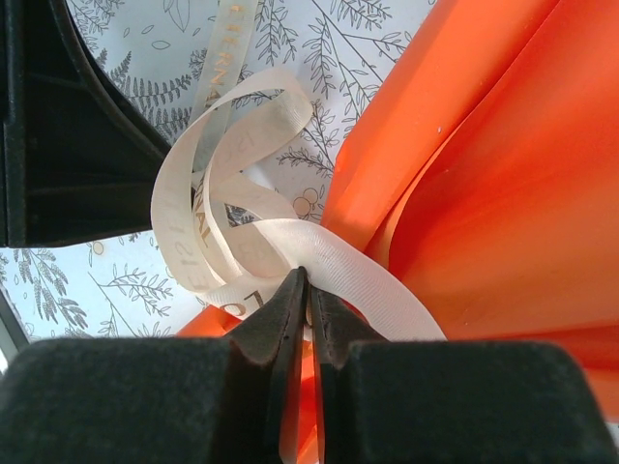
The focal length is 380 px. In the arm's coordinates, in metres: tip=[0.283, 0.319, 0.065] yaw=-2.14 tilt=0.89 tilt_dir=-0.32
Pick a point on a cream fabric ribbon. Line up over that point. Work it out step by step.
Cream fabric ribbon: at (235, 266)
Going straight down, the gripper lands at: (337, 265)
Error right in the picture ≈ -0.029 m
Error up in the picture ≈ 0.004 m
Picture right, in the arm's axes = (cos(yaw), sin(yaw)) = (cos(-2.14), sin(-2.14)) = (-0.539, -0.842)
Picture up, in the arm's axes = (-sin(yaw), cos(yaw)) = (0.842, -0.539)
Move = error right * picture right + error up * picture up = -0.029 * (-0.539, -0.842) + 0.004 * (0.842, -0.539) = (0.019, 0.022) m
Target = tip + move = (0.283, 0.319) + (0.019, 0.022) = (0.302, 0.341) m
Distance to move = sqrt(0.019^2 + 0.022^2) = 0.029 m
Lined up to begin with (within 0.02 m)? 0.029 >= 0.02, so no
